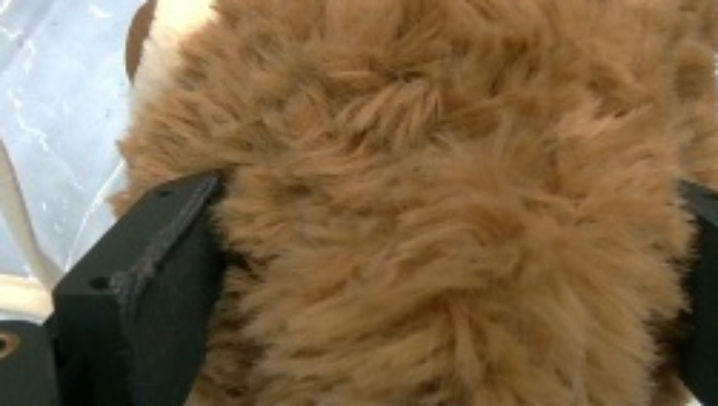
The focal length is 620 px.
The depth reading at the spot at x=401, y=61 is 78mm.
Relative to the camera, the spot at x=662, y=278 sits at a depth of 77mm.
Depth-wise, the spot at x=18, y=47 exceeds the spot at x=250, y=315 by 168mm.
